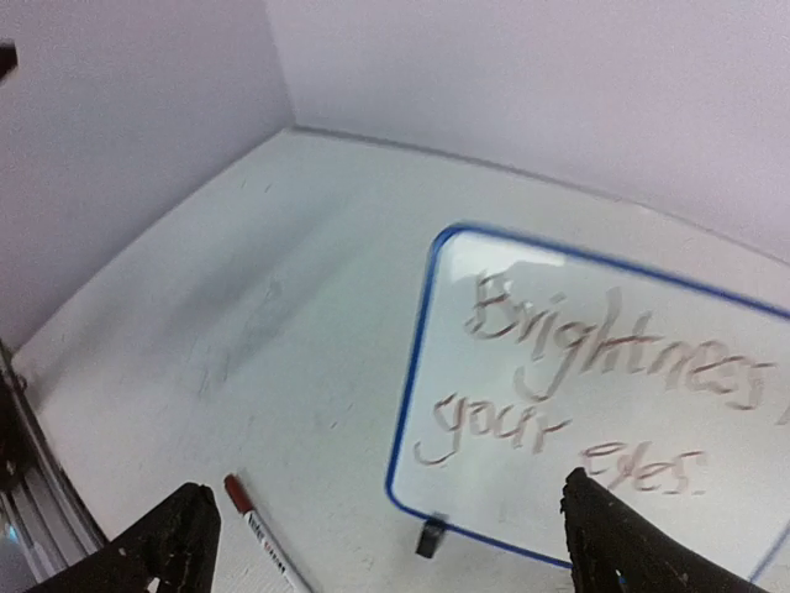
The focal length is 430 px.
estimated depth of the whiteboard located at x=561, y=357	224mm
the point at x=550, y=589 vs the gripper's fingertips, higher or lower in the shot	lower
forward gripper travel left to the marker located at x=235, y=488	184mm
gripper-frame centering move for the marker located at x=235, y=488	left 147mm, then down 241mm
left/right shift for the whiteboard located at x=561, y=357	right 97mm
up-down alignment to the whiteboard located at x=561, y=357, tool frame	down 43mm
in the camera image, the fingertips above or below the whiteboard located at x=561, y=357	below
